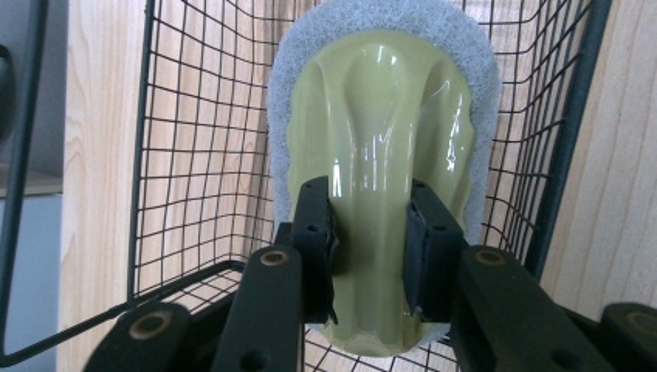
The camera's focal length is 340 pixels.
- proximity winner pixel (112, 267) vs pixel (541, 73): pixel (541, 73)
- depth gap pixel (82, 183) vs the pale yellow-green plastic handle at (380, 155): 19.0 cm
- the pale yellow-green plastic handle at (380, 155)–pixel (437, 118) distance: 2.4 cm
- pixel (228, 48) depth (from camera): 20.9 cm
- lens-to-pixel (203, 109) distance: 21.8 cm
